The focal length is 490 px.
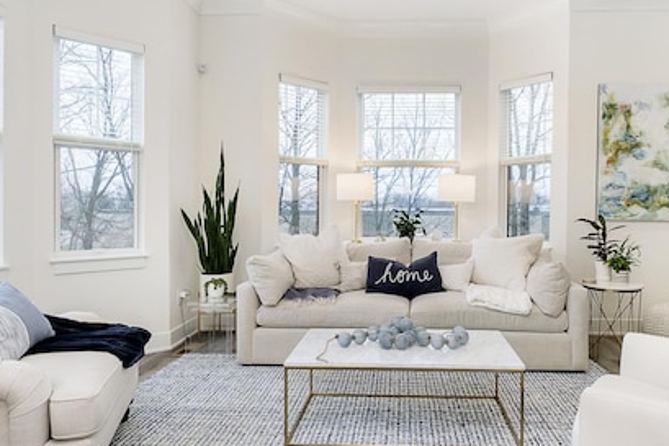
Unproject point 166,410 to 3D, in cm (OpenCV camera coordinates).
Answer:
(-92, 103, 281)

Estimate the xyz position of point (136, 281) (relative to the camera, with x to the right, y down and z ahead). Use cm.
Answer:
(-151, 45, 392)

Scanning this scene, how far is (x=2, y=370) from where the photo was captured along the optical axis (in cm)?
182

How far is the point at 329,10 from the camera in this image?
4642mm

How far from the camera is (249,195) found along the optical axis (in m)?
4.53

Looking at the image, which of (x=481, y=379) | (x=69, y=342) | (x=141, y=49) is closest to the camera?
(x=69, y=342)

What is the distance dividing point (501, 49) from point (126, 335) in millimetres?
4163

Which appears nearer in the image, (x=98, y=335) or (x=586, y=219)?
(x=98, y=335)

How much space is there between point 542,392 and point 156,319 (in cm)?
286

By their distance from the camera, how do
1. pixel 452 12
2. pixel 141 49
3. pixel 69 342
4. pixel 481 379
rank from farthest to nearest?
pixel 452 12 → pixel 141 49 → pixel 481 379 → pixel 69 342

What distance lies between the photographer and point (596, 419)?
1472mm

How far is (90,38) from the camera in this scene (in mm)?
3639

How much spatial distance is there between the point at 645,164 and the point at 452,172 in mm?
1726

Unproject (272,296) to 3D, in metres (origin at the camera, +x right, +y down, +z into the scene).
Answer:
(-0.43, 0.52, 3.56)

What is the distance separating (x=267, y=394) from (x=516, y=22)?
3.97 m

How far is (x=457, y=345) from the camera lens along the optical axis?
2565mm

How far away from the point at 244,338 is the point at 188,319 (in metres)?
1.07

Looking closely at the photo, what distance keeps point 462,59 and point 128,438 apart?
4.29m

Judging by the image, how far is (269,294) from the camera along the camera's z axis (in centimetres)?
355

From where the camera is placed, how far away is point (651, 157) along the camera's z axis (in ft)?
13.4

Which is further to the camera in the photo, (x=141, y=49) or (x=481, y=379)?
(x=141, y=49)

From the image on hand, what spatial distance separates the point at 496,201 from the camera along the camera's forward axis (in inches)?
190

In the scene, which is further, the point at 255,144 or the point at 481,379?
the point at 255,144
